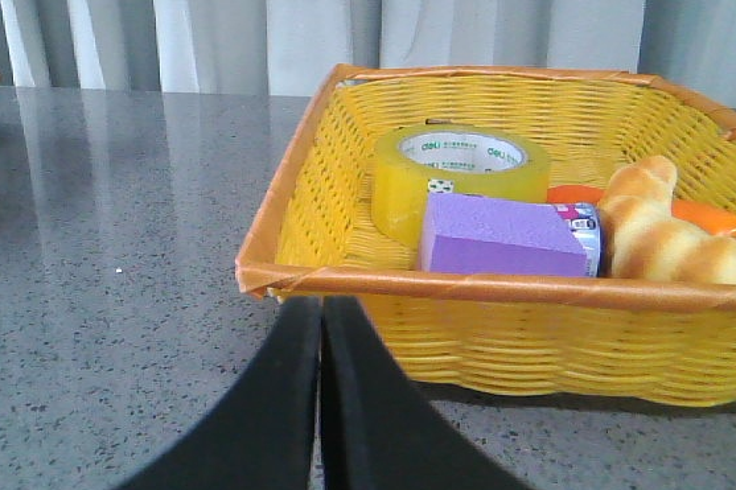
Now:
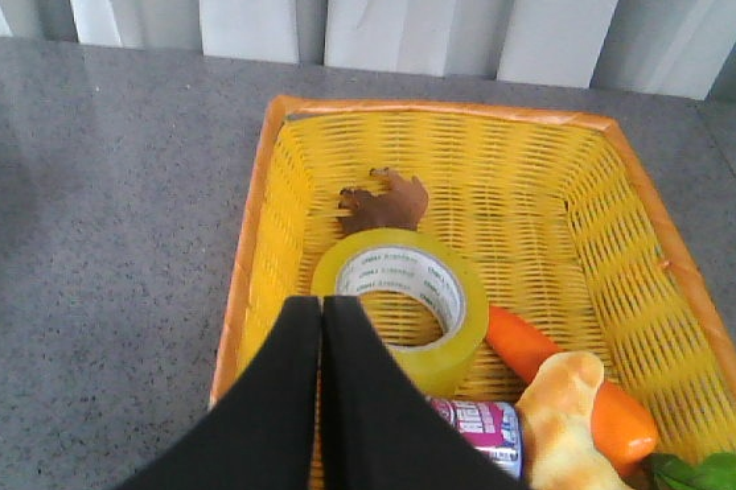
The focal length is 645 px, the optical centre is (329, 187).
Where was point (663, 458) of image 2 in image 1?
out of view
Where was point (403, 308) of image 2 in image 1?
hidden
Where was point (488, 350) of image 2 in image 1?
hidden
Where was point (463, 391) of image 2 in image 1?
hidden
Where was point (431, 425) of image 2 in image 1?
on the gripper
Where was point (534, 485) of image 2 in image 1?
[611, 257]
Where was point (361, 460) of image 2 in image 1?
on the gripper
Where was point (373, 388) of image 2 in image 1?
on the gripper
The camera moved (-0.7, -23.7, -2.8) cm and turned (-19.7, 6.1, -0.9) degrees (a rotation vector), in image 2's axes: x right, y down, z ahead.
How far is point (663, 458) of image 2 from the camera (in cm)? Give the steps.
Match in image 1: out of view, so can't triangulate
Depth ~ 36.7 cm
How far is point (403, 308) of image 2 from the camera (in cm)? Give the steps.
Match in image 1: hidden, so can't triangulate
Depth ~ 46.3 cm
